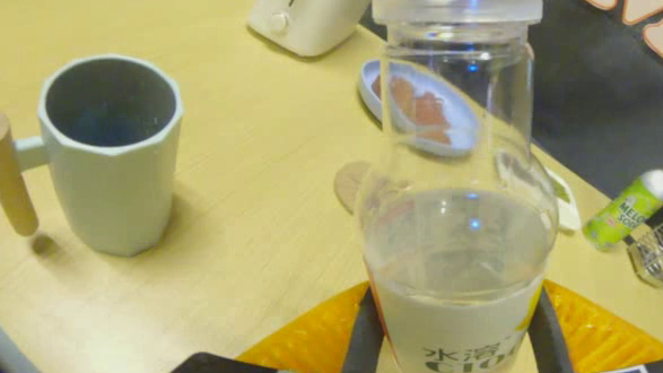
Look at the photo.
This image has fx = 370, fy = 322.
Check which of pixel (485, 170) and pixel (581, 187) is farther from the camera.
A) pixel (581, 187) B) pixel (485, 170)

A

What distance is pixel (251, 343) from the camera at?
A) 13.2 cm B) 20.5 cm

B

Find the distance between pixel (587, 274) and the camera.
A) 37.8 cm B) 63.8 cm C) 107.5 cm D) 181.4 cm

A

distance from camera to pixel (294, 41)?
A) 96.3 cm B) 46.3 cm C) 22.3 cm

B

